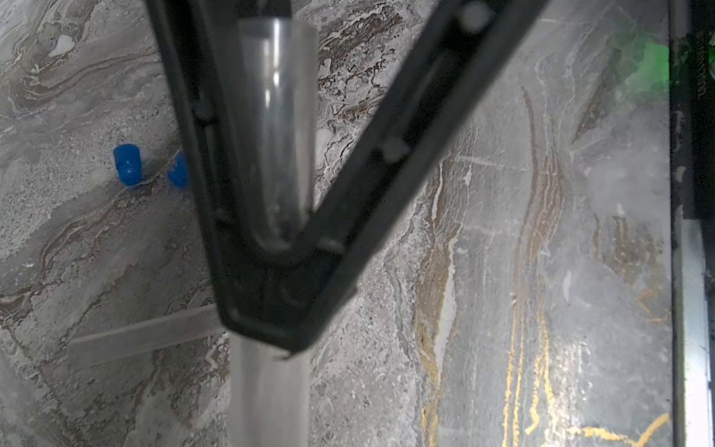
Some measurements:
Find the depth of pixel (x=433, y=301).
approx. 23.3 centimetres
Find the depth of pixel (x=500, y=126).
approx. 28.1 centimetres
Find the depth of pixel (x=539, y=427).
approx. 20.9 centimetres
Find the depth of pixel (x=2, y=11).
approx. 34.2 centimetres
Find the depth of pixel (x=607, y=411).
approx. 21.3 centimetres
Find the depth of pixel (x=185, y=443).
approx. 20.0 centimetres
